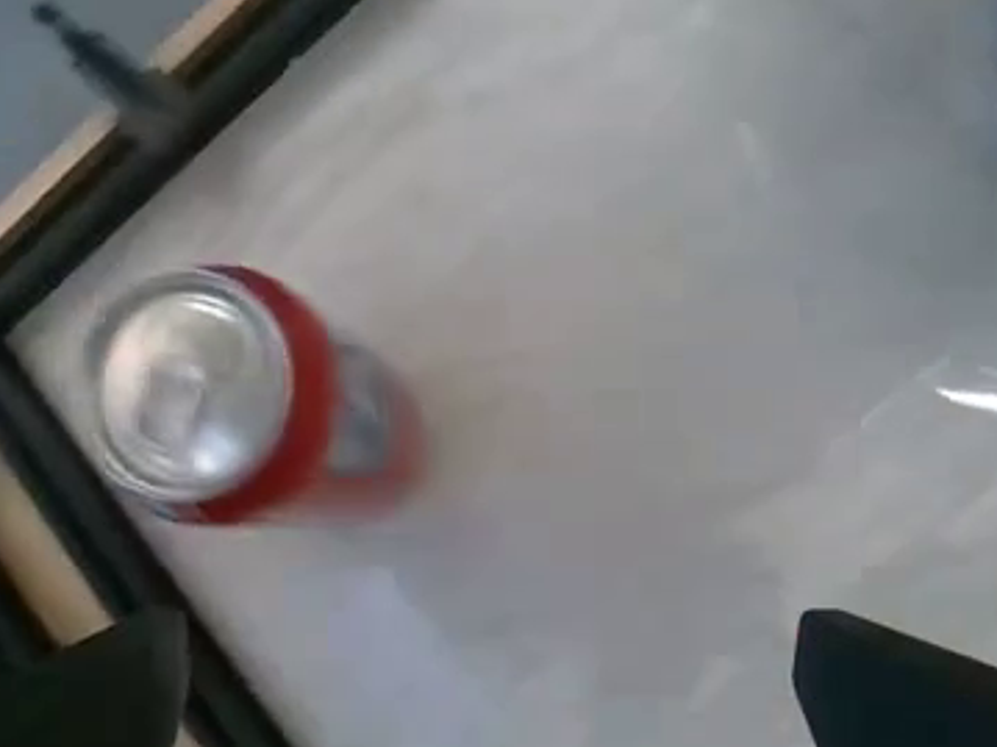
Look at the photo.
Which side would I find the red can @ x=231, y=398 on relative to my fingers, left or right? left
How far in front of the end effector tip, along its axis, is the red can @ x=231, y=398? 11.8 cm
